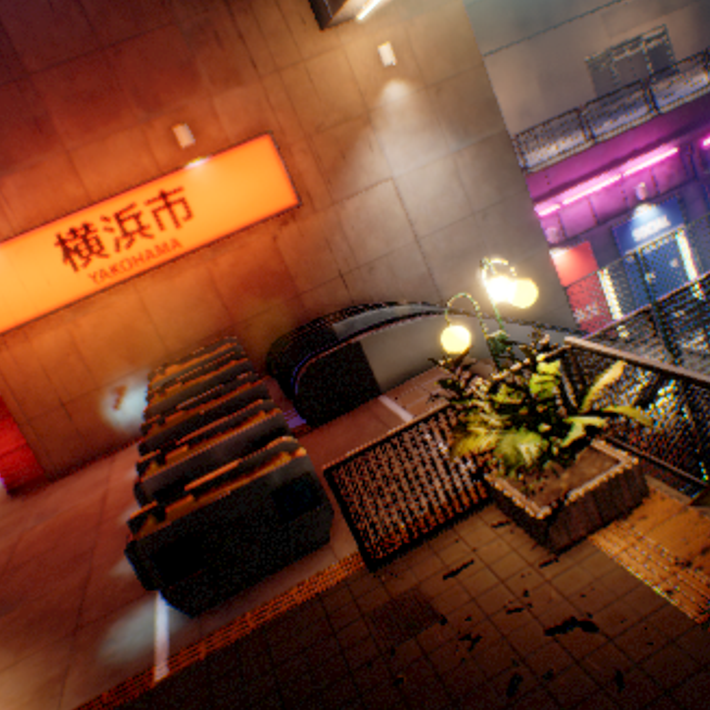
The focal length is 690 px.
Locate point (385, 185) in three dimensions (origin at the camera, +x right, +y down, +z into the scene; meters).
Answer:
(0.69, -3.80, 15.25)

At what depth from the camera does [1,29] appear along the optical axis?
42.1 feet

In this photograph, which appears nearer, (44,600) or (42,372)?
(44,600)

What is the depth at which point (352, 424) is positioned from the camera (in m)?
10.7

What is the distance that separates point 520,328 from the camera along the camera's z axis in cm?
1183

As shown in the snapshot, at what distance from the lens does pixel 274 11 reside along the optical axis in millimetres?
13982

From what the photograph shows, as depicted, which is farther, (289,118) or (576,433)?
(289,118)

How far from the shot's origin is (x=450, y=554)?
6.70 metres

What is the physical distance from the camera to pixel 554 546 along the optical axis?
598 centimetres

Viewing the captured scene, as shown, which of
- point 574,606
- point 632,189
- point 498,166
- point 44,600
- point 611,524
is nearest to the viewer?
point 574,606

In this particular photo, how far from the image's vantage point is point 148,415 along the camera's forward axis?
12.7 meters

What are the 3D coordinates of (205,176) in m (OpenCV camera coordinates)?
(-3.04, -3.66, 14.07)

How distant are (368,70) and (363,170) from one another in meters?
2.13

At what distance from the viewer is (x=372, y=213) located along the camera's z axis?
50.2 ft

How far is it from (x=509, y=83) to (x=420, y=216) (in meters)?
30.2

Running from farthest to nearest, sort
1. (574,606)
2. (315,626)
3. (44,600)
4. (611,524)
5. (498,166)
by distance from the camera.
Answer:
1. (498,166)
2. (44,600)
3. (315,626)
4. (611,524)
5. (574,606)

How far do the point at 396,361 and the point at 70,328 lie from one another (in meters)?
7.01

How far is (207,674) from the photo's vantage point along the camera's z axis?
260 inches

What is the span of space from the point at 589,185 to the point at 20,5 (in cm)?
1586

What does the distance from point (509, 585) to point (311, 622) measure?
1.91 meters

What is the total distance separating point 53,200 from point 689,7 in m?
45.4

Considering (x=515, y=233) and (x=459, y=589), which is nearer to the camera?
(x=459, y=589)

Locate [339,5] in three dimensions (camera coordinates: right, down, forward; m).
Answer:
(-0.27, -6.54, 12.59)
